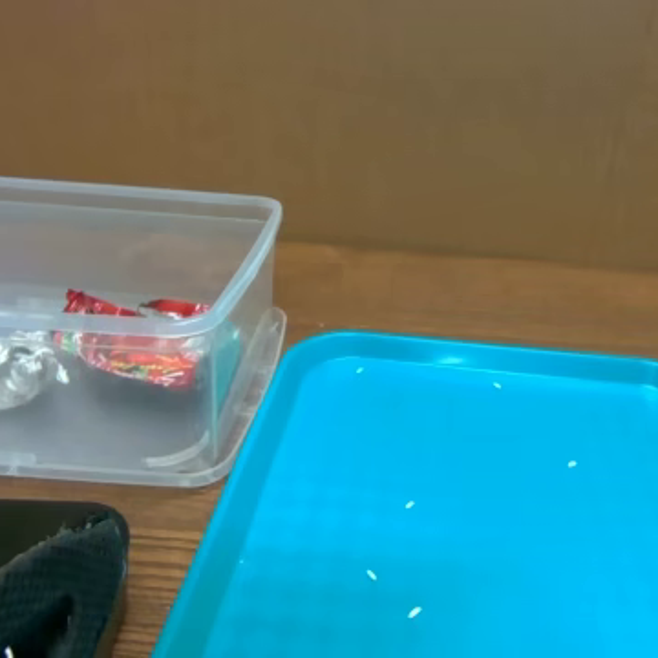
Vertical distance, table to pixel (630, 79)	18.2 cm
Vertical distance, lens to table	24.5 cm
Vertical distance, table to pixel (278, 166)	7.6 cm
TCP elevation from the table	16.7 cm
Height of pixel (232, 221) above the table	9.3 cm
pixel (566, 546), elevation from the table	0.0 cm
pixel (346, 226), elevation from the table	2.0 cm
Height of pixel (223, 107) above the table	12.7 cm
